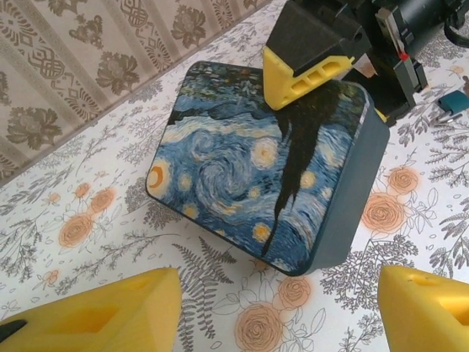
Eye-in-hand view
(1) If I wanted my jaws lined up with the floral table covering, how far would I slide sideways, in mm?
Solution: right: 160
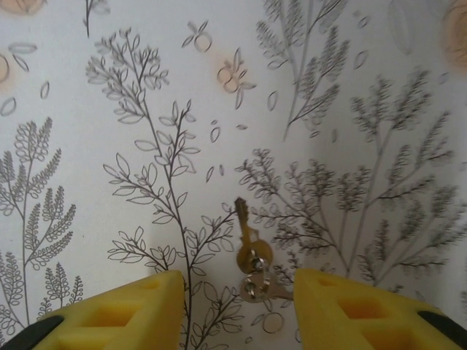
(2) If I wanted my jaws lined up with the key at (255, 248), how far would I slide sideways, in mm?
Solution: right: 7
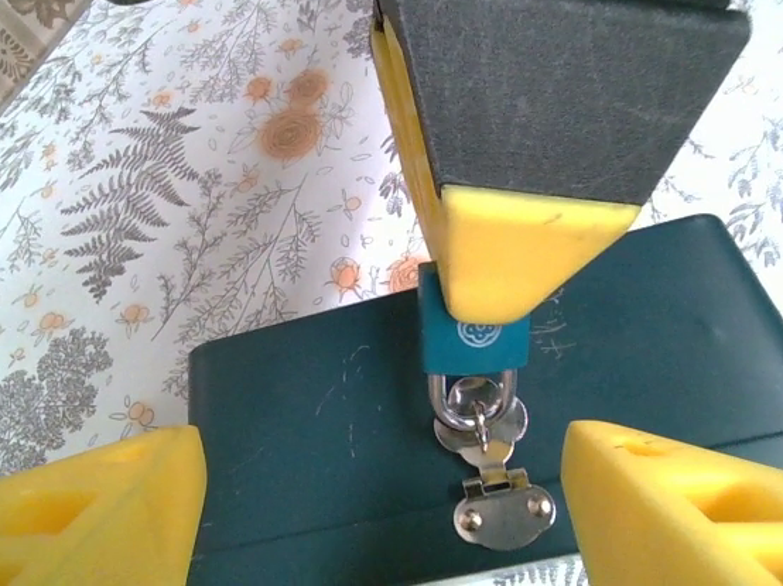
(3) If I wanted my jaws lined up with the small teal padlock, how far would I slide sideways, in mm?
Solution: right: 19
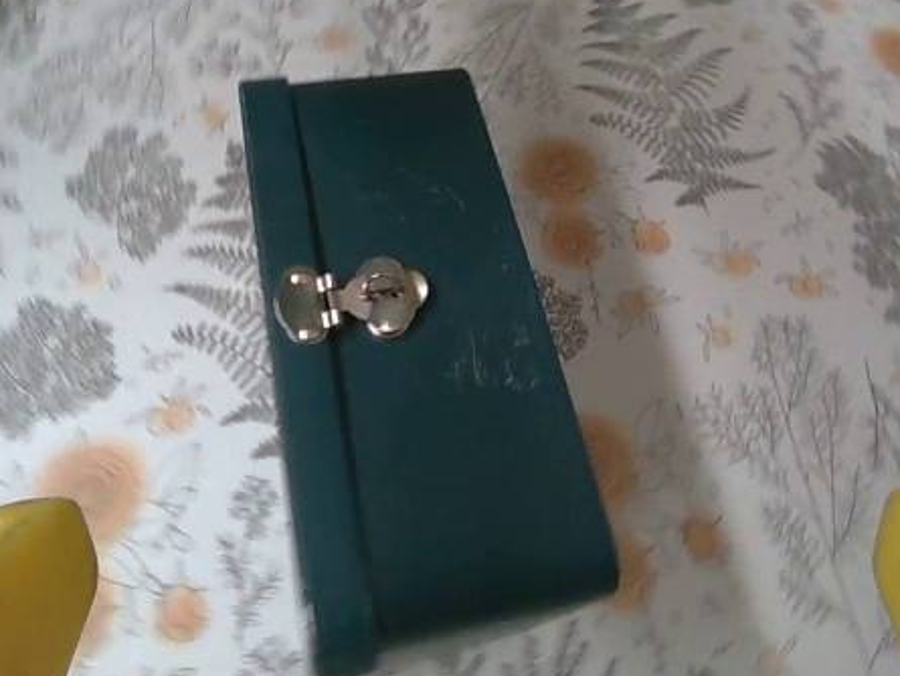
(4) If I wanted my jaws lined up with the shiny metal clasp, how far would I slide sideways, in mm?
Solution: left: 25
